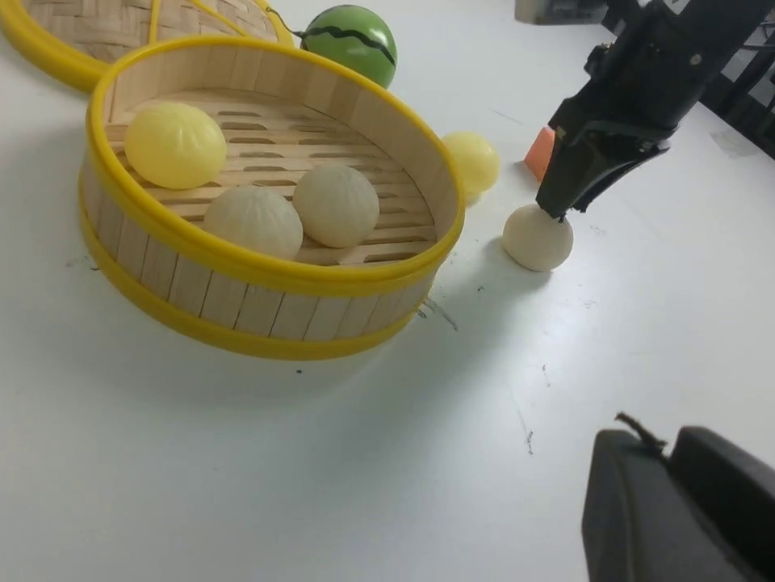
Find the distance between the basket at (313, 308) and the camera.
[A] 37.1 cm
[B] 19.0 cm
[A] 37.1 cm
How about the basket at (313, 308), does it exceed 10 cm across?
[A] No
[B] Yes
[B] Yes
